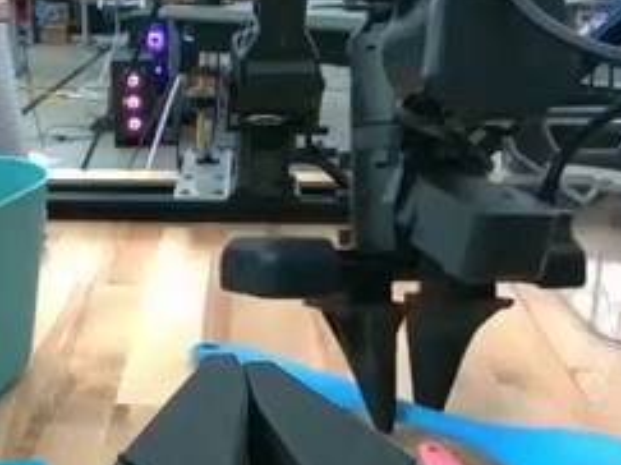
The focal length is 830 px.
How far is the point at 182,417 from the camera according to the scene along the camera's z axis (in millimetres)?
84

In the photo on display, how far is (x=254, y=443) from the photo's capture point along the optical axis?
0.304 ft

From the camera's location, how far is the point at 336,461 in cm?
7.8

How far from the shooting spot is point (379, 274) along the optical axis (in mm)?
412

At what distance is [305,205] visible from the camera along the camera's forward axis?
0.73 meters

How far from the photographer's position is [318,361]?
1.600 ft
